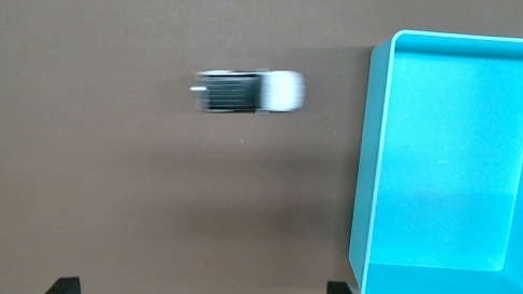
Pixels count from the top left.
(1) Where in the image do you see the bin, and how far from the camera (in centimeters)?
Solution: [373, 159], 48.2 cm
(2) In this wrist-cam shot, is the toy located at [249, 90] on the left or the right side of the fingers? Reply in plain English.
Solution: To bring the tool in line with the toy located at [249, 90], nudge it right.
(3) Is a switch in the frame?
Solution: No.
